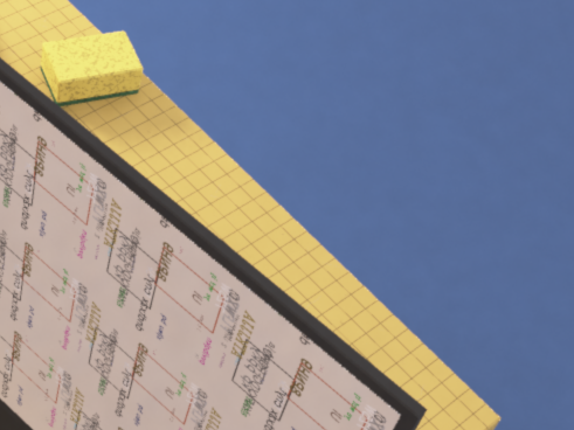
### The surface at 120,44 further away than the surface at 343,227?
nope

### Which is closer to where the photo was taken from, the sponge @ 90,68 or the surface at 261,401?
the surface at 261,401

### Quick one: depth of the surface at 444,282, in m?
2.19 m

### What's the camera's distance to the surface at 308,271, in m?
1.37 m

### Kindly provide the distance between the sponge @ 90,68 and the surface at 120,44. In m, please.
0.05 m

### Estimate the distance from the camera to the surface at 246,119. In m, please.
2.32 m

